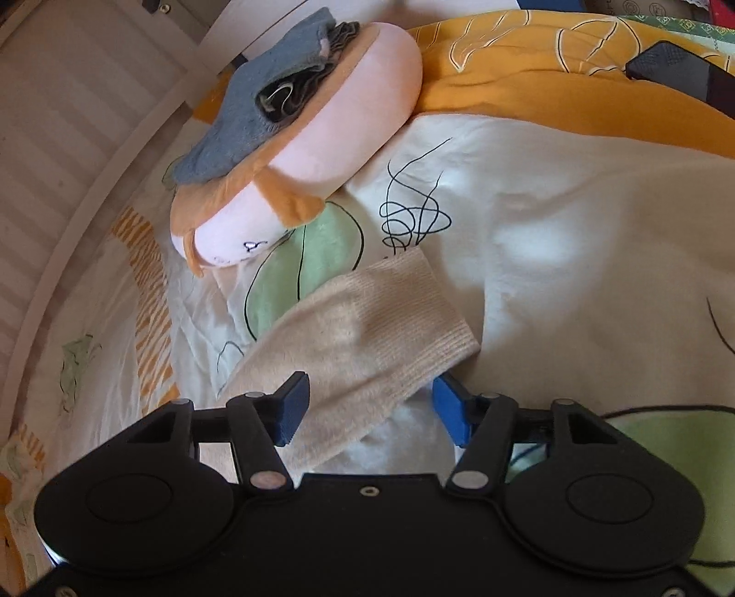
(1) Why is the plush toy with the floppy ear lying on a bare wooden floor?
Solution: It's actually lying on patterned bedding, not a bare wooden floor.
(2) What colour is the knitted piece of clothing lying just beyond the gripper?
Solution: Beige
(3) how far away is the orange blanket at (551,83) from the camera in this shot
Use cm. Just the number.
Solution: 16.9
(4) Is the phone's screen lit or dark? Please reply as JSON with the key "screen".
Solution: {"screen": "dark"}
